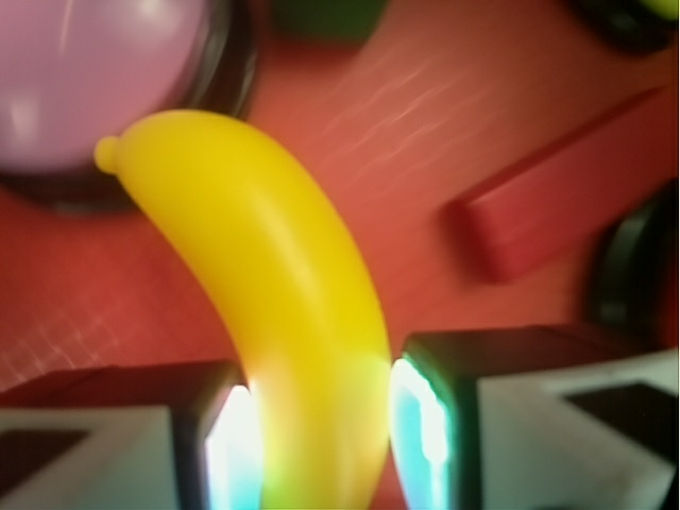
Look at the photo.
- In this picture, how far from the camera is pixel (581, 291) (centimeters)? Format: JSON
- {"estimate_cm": 11.7}
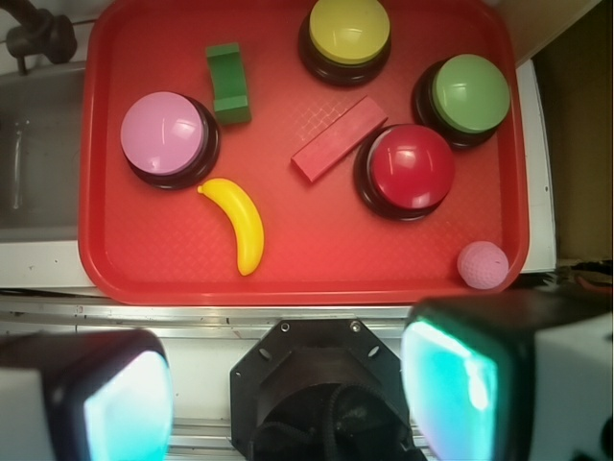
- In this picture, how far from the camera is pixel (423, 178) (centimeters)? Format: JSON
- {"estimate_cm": 25.9}
